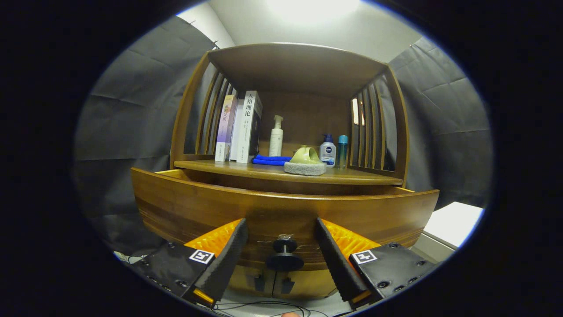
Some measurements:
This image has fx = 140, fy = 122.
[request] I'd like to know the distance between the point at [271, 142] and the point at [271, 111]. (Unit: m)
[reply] 0.206
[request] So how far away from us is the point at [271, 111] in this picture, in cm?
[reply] 59.9
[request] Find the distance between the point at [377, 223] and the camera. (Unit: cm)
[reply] 14.7
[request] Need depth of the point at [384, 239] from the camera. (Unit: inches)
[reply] 5.9
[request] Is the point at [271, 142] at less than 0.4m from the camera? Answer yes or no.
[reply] no
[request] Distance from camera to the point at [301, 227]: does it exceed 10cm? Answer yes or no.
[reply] yes
